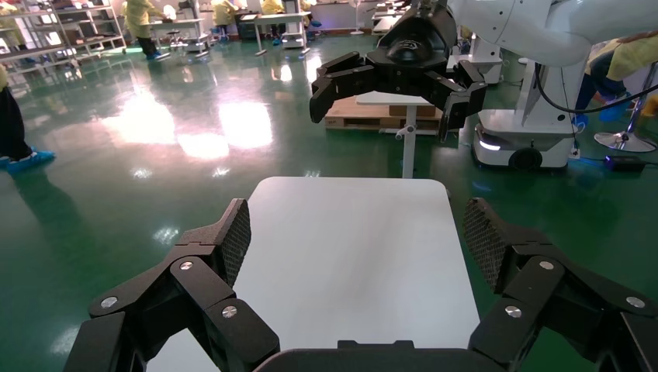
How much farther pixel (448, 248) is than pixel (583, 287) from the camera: 63 cm.
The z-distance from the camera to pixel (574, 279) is 10 cm.
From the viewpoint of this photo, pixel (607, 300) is 9 cm away.
